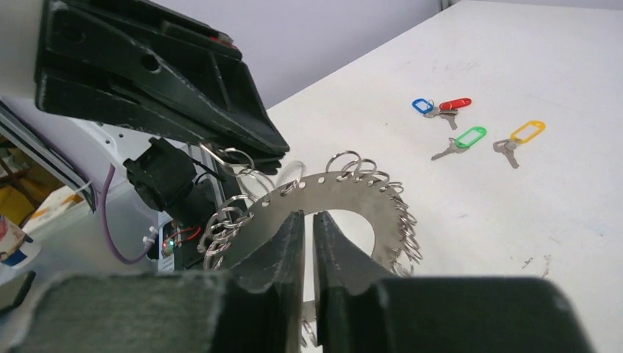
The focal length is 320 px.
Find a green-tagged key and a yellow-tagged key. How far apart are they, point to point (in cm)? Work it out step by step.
Green-tagged key: at (474, 134), depth ≈ 44.9 cm
Yellow-tagged key: at (533, 128), depth ≈ 41.8 cm
Difference across the image ≈ 6.2 cm
Depth difference = 44.9 − 41.8 = 3.1 cm
Distance = √(difference across the image² + depth difference²) = √(6.2² + 3.1²) = 6.9 cm
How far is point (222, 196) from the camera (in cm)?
57.4
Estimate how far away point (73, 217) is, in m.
0.76
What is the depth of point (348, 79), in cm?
72.7
